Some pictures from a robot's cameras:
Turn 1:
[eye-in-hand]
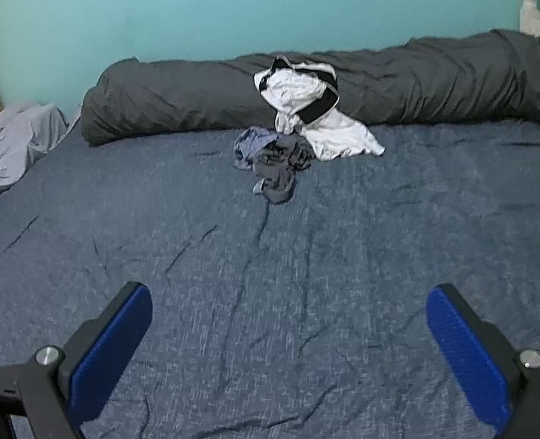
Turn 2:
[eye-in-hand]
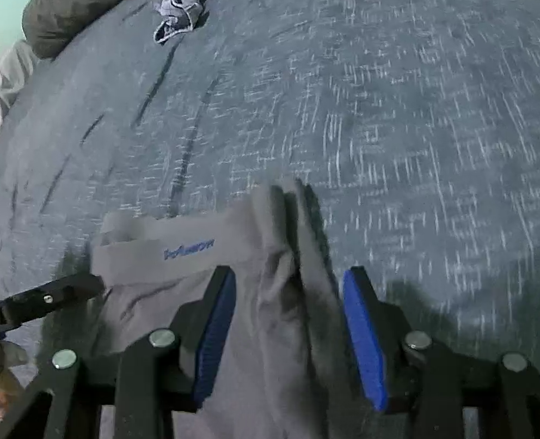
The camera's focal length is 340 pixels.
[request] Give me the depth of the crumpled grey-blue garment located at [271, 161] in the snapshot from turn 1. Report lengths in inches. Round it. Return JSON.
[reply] {"answer_in": 31}
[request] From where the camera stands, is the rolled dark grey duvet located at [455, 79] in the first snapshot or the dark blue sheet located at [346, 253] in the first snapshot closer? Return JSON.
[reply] {"answer": "dark blue sheet"}
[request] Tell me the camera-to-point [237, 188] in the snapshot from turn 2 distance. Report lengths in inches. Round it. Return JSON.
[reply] {"answer_in": 8}
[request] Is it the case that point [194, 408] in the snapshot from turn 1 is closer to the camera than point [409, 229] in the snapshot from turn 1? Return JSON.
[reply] {"answer": true}
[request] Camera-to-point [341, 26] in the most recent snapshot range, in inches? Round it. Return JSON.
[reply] {"answer_in": 9}
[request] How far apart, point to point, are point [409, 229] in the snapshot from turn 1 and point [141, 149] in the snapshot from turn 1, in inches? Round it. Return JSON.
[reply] {"answer_in": 33}
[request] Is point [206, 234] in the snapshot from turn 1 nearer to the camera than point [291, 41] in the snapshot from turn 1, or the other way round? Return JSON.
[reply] {"answer": "point [206, 234] in the snapshot from turn 1"}
